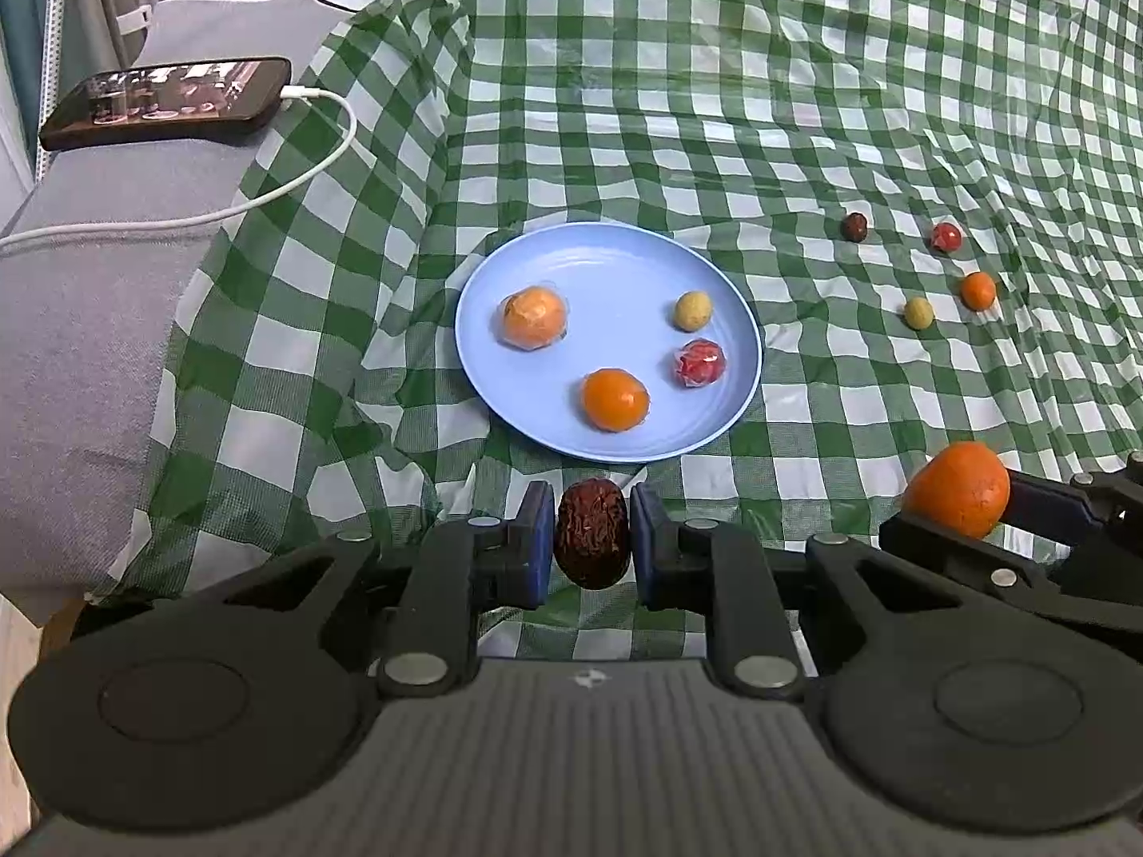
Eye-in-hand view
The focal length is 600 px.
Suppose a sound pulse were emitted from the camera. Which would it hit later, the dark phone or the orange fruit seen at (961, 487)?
the dark phone

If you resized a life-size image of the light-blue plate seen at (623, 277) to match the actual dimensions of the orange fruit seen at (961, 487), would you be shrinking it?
yes

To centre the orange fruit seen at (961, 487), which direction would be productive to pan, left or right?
right

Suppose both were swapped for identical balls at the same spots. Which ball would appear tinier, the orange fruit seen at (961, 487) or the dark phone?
the dark phone

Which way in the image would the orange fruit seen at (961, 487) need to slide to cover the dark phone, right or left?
left

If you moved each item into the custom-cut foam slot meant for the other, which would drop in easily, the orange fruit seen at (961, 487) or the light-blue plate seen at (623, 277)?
the orange fruit

